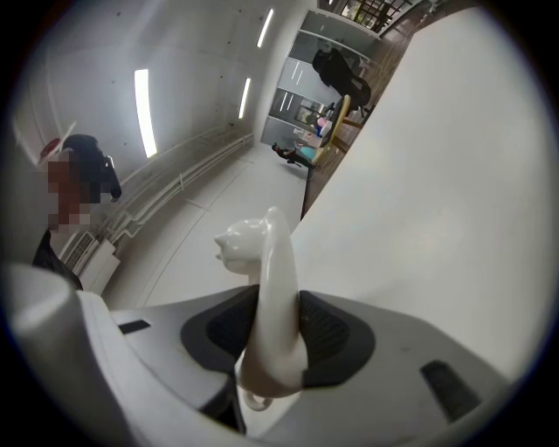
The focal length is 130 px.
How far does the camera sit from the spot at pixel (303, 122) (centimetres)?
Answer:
Around 402.4 centimetres
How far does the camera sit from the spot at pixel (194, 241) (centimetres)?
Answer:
Around 217.1 centimetres
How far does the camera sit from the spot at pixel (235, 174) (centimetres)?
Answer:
Around 360.2 centimetres
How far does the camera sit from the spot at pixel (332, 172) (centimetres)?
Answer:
Around 252.0 centimetres
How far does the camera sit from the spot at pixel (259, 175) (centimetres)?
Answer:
Around 387.9 centimetres
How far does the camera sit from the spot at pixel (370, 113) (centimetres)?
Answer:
Around 127.1 centimetres
